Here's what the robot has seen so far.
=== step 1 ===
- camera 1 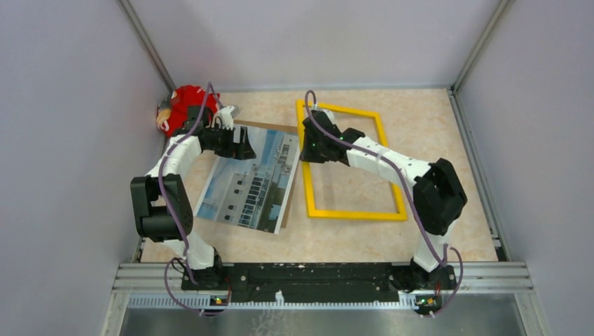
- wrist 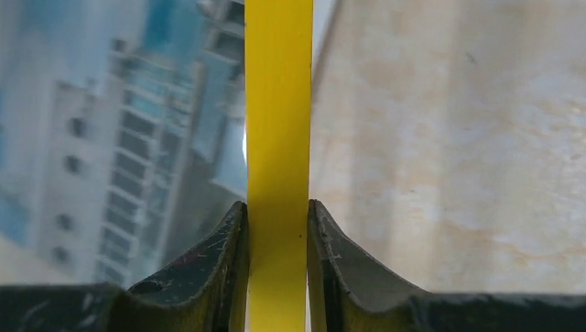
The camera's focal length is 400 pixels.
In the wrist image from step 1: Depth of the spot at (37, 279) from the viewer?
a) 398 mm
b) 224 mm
a) 398 mm
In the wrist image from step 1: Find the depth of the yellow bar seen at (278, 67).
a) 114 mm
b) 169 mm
a) 114 mm
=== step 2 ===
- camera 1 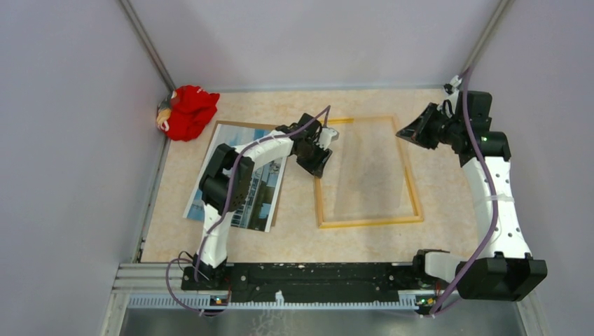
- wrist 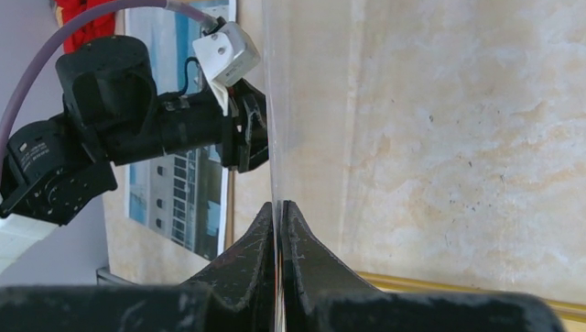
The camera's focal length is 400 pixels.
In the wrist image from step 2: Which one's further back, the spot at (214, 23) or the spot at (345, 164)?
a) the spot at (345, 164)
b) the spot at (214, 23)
a) the spot at (345, 164)
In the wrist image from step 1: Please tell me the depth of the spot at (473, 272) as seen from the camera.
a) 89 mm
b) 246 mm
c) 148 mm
b) 246 mm
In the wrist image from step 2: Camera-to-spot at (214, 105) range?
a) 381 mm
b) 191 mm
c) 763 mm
a) 381 mm
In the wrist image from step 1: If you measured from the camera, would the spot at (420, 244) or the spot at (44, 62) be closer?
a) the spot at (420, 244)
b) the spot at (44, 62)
a) the spot at (420, 244)
